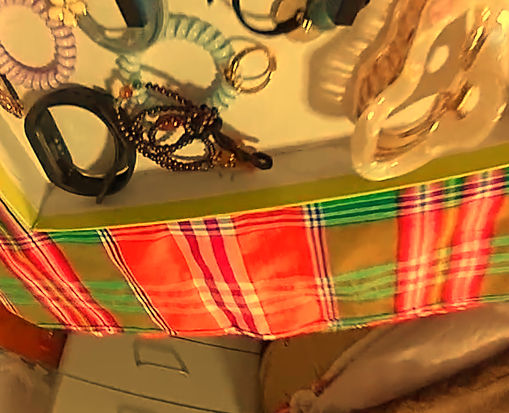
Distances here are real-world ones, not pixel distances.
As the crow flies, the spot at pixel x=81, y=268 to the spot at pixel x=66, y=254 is 0.016 m.
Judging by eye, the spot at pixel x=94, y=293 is 0.352 m from the camera.
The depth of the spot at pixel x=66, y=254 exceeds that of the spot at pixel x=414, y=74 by 0.164 m.
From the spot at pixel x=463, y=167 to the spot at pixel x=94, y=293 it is 0.284 m.
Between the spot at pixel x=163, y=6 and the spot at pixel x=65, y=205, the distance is 0.133 m.
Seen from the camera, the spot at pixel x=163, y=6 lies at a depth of 0.172 m.
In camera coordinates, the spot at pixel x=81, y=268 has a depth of 0.329 m.
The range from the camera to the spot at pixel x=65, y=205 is 0.250 m.
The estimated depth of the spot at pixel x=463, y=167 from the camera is 0.196 m.
